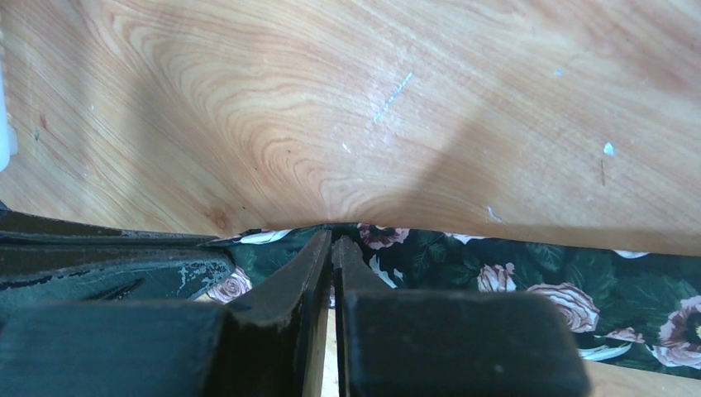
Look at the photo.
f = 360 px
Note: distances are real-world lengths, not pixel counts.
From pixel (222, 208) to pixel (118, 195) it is 7.5 cm.
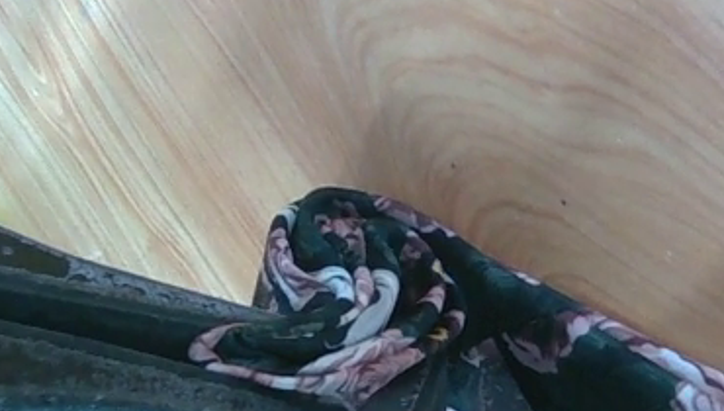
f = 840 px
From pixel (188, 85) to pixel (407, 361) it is 8.9 cm.
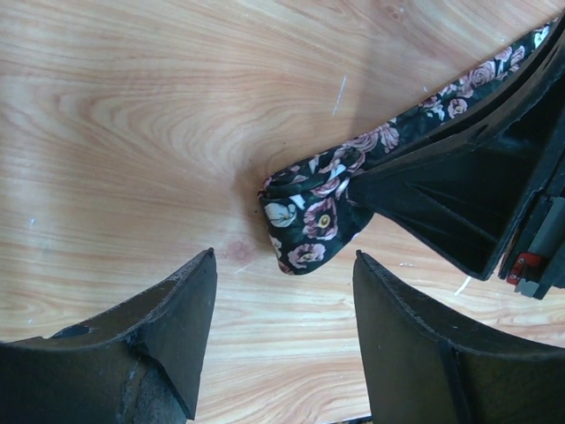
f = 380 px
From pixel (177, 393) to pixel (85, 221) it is 10.2 cm.
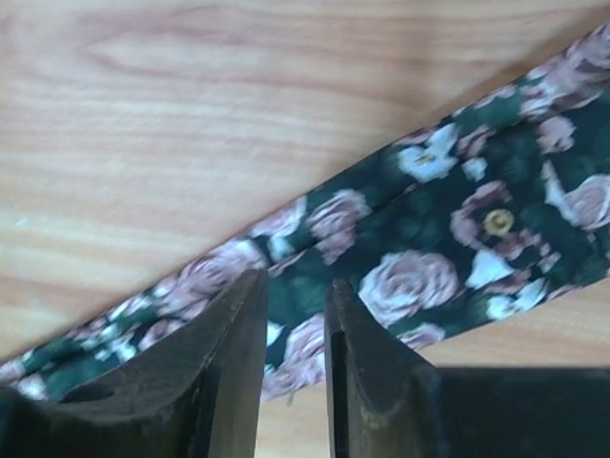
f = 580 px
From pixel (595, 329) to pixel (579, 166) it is 6.1 cm.
